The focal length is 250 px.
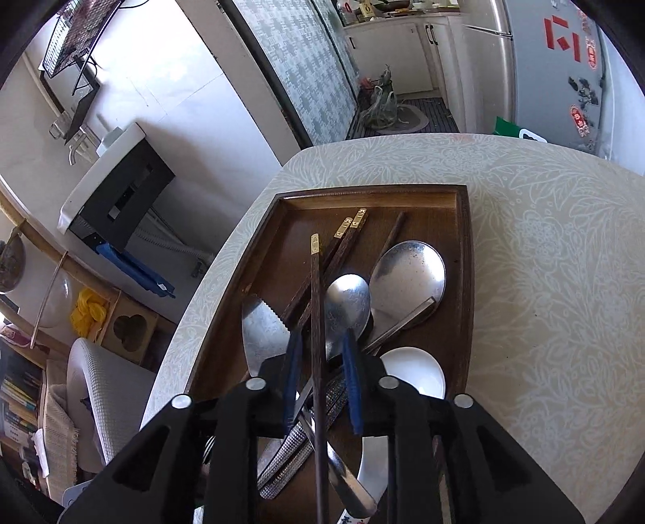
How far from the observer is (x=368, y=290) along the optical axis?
0.141 m

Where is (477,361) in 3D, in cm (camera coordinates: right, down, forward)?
(9.4, 5.4, 12.0)

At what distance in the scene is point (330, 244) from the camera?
0.191 m

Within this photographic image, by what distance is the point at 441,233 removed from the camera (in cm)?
16.5

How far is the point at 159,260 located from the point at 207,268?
291mm

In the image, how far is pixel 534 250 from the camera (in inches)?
5.37

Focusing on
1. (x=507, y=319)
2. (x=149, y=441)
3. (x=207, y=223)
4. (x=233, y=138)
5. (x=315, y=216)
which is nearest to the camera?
(x=149, y=441)

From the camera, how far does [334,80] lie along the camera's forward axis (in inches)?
40.76

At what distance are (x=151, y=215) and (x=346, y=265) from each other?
1.001m

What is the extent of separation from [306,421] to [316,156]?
1.005 ft

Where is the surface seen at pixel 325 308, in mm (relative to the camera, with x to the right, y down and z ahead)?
(2, 21, 146)

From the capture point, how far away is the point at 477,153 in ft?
0.689

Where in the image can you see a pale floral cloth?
(544, 282)

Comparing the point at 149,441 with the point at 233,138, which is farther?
the point at 233,138

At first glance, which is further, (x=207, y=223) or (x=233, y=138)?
(x=207, y=223)

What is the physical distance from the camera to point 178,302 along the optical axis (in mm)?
1095

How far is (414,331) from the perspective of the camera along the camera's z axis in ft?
0.453

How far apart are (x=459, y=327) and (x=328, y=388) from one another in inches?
3.09
